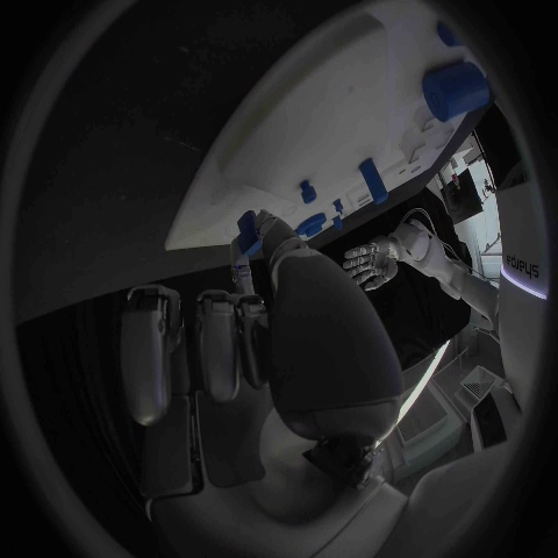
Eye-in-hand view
Operator: Give me the depth of the point at (271, 114). Answer in centimetres. No need to be exact. Don't use digits.
Robot: six centimetres
Operator: From where the camera sits, does the point at (141, 254) lie nearer than the point at (355, 147)? Reply YES or NO.
Robot: NO
Operator: Would the point at (219, 260) be farther from the viewpoint than the point at (141, 226)? Reply YES or NO.
Robot: YES
Operator: What is the depth value of the point at (241, 191)? Answer in centimetres. No need to be exact. Don't use digits.
Robot: thirteen centimetres
Operator: Distance of the point at (142, 200) from camera < 4 centimetres? Reply YES or NO.
Robot: NO
